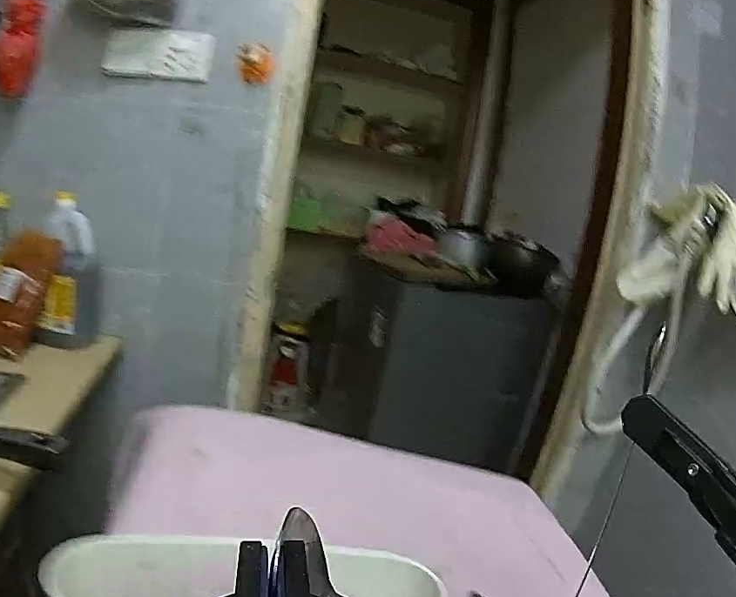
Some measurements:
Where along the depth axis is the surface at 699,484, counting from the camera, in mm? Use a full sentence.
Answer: The surface at 699,484 has a depth from the camera of 166 mm.
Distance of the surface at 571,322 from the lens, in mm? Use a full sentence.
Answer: From the lens, the surface at 571,322 is about 1162 mm away.
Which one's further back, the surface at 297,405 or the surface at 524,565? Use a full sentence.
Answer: Of the pair the surface at 297,405 and the surface at 524,565, the one farther out is the surface at 297,405.
